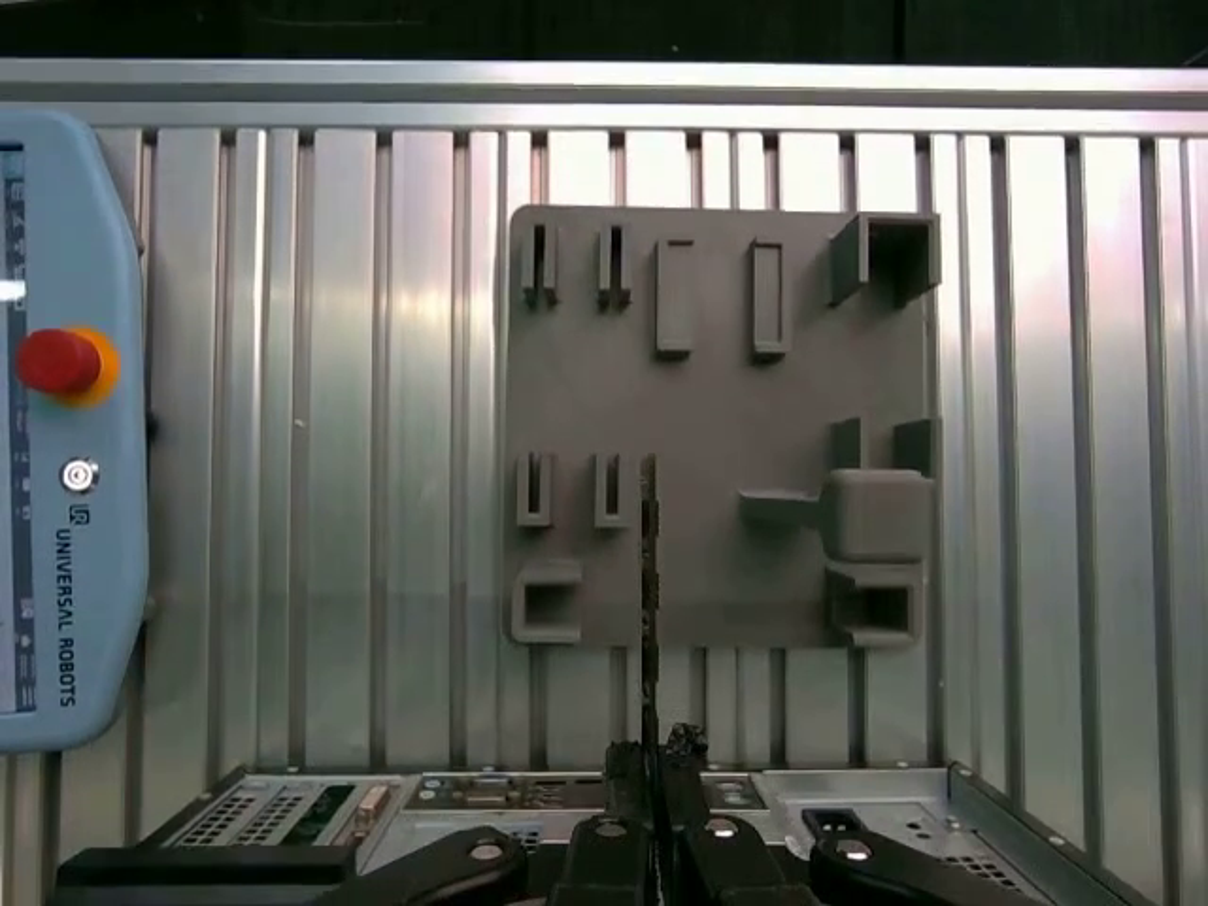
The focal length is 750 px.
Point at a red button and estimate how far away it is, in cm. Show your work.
Position in the image: (57, 359)
Endpoints: (58, 329), (58, 393)
Apparent size = 393 - 329 = 64 px
Physical size ≈ 2.8 cm
Depth = focal length * physical size / apparent size = 750 * 2.8 / 64 = 32.8 cm
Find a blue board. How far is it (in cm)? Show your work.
Position in the image: (72, 444)
Endpoints: (73, 121), (73, 744)
Apparent size = 744 - 121 = 623 px
Physical size ≈ 28.4 cm
Depth = focal length * physical size / apparent size = 750 * 28.4 / 623 = 34.2 cm
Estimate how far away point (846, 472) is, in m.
0.23
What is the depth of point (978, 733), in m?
0.37
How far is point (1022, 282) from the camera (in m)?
0.38
